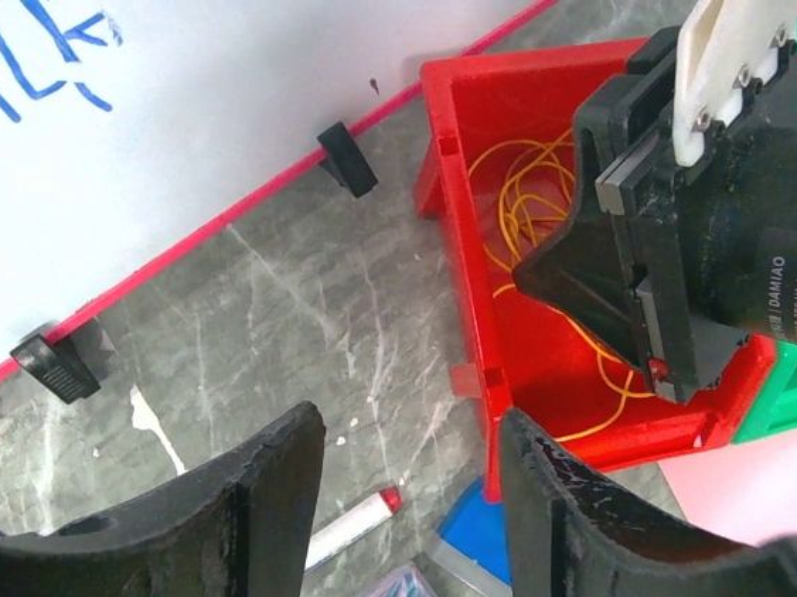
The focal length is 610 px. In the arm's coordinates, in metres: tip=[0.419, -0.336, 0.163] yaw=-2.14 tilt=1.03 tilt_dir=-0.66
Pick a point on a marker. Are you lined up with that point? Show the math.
Marker: at (380, 505)
Where the gripper would land if lowered straight down: (375, 420)
Error right in the image ≈ 0.003 m
Error up in the image ≈ -0.040 m
Image right, in the arm's axes = (cos(yaw), sin(yaw)) = (cos(-2.14), sin(-2.14)) = (-0.539, -0.842)
Image up, in the arm's axes = (-sin(yaw), cos(yaw)) = (0.842, -0.539)
Move = error right · image right + error up · image up = 0.003 · (-0.539, -0.842) + (-0.040) · (0.842, -0.539) = (-0.035, 0.019) m
Target = tip + move = (0.419, -0.336) + (-0.035, 0.019) = (0.384, -0.317) m
Length of the move = √((-0.035)² + 0.019²) = 0.040 m
Lined up (within 0.02 m)? 0.040 ≥ 0.02, so no
